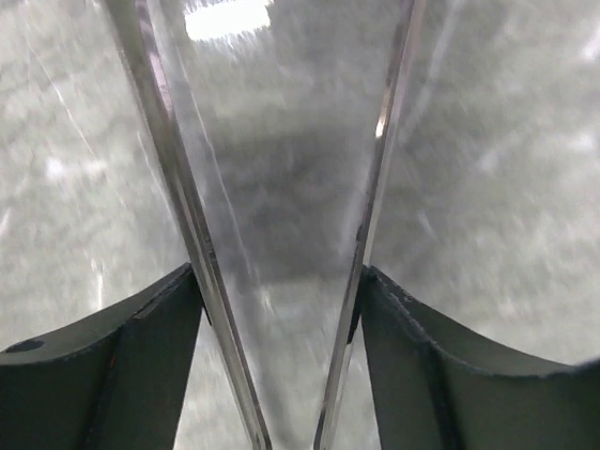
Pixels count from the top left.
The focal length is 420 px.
Checking: how far is the surface at [178, 249] from my camera right now?
15.9 cm.

Give the depth of the surface at [101, 216] relative to the camera.
15.4 cm.

distance camera the surface at [460, 163]
14.2 cm.

Range to the surface at [129, 112]?
13.8 cm.

